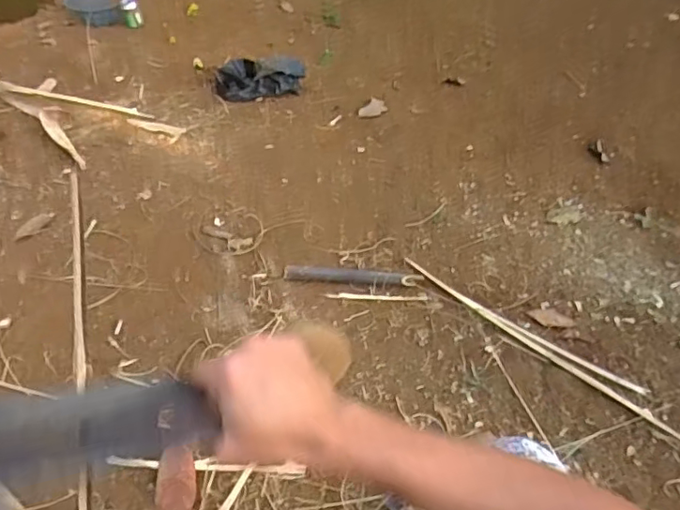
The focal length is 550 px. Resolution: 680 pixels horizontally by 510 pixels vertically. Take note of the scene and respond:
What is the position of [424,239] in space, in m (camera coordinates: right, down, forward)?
(0.220, -0.039, 1.433)

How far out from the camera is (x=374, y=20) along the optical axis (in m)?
2.368

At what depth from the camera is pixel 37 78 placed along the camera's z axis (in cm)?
192.6

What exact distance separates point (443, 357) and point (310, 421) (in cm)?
82.0

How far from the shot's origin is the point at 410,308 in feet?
4.110

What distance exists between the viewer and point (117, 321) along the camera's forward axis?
3.858 ft

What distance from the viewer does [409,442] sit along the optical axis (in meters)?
0.374

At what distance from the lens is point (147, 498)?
91.0 centimetres

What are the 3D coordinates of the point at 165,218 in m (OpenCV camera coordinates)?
(-0.447, -0.091, 1.443)

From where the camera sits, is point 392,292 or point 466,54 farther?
point 466,54

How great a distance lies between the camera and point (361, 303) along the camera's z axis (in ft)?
4.164

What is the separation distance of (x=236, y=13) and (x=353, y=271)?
1.625 meters

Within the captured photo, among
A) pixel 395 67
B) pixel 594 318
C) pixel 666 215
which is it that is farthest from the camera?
pixel 395 67

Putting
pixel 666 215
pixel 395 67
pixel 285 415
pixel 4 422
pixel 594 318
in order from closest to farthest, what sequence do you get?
pixel 285 415 < pixel 4 422 < pixel 594 318 < pixel 666 215 < pixel 395 67

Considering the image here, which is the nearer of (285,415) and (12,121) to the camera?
(285,415)

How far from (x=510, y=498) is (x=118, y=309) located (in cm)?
102.6

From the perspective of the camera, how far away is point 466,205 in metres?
1.536

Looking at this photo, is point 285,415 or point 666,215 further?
point 666,215

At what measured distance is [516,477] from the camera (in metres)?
0.355

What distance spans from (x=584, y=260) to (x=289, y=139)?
932mm

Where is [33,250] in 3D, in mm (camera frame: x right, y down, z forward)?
(-723, -8, 1327)

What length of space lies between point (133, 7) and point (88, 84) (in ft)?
1.528

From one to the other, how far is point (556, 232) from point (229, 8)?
1764mm
